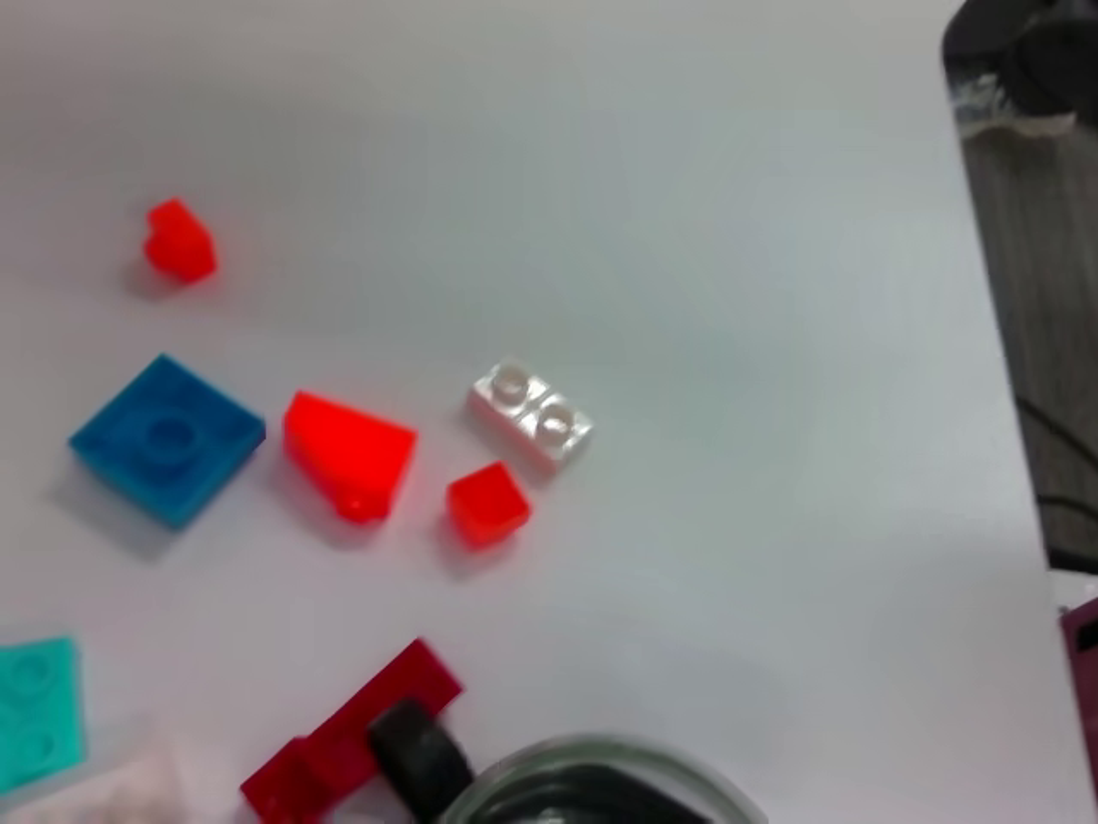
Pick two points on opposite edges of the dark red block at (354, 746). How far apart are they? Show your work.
Real span: about 1.5 cm
Endpoints: (332, 718), (377, 773)
Apparent span = sqrt((377 - 332)^2 + (773 - 718)^2) = 71 px
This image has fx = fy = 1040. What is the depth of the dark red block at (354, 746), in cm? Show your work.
Distance from the camera = focal length * real span / apparent span = 1040 * 1.5 / 71 = 22.0 cm
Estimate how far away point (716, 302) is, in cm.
30.8
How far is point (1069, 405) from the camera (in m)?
1.320
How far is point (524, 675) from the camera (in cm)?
24.6
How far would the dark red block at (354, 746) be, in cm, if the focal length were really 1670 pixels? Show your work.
Distance from the camera = focal length * real span / apparent span = 1670 * 1.5 / 71 = 35.3 cm
